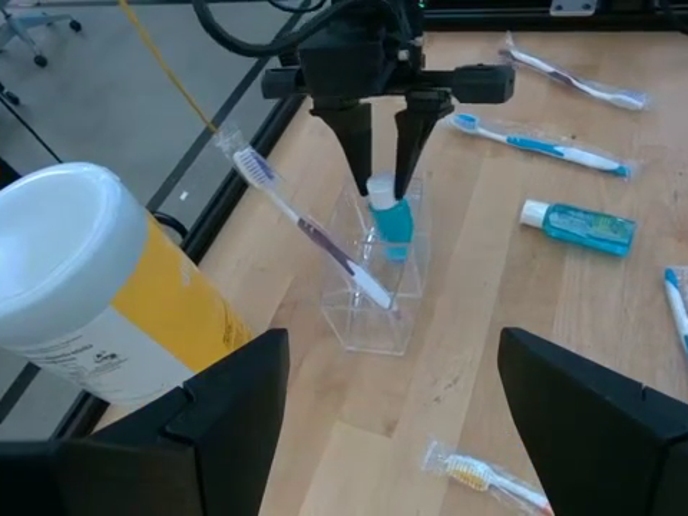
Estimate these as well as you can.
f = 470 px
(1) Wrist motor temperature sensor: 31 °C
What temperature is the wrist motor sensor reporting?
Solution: The wrist motor sensor is reporting 31 °C.
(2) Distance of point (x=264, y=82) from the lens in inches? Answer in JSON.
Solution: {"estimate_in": 13.8}
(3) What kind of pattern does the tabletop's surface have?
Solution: The tabletop has a light wood-grain pattern.
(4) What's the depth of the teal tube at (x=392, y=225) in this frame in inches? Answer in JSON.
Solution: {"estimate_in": 15.2}
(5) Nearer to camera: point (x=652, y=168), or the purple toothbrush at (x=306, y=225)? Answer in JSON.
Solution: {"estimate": "purple toothbrush at (x=306, y=225)"}
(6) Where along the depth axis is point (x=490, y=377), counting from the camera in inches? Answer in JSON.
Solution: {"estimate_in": 13.8}
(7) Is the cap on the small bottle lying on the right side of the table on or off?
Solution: On
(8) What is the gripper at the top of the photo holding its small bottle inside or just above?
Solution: A clear plastic holder
